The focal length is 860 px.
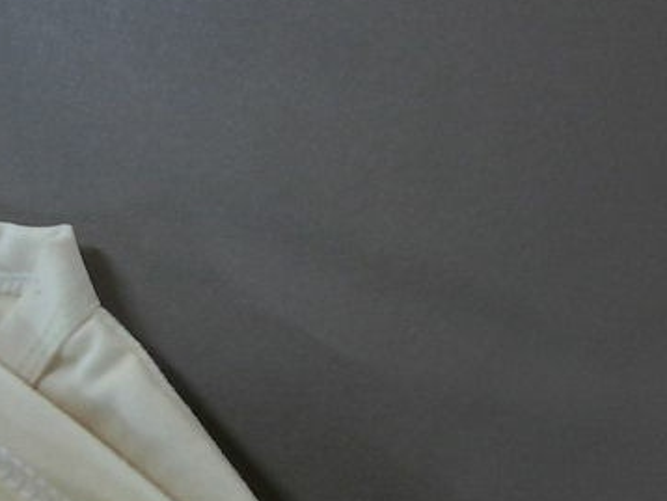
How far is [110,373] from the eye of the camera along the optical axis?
187 millimetres

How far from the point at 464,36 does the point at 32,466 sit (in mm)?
132

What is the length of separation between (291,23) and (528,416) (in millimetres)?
100

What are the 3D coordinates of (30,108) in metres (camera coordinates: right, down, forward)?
(-0.072, -0.034, 0.201)

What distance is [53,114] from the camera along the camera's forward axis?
200mm

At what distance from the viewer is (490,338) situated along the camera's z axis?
183 mm

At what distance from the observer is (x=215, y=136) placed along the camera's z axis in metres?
0.195

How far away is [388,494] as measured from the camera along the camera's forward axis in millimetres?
183

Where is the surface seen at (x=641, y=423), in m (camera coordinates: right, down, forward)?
(0.062, 0.035, 0.179)

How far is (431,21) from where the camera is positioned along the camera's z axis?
0.630 feet

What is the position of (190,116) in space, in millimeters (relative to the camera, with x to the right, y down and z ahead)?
(-33, -31, 196)

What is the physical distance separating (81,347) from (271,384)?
4.4cm

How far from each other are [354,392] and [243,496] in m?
0.032

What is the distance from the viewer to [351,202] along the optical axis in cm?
19.0

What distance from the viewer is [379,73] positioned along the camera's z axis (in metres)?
0.192

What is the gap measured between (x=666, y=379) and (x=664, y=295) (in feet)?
0.055

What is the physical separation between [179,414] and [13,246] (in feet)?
0.185

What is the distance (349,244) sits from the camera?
0.189 m
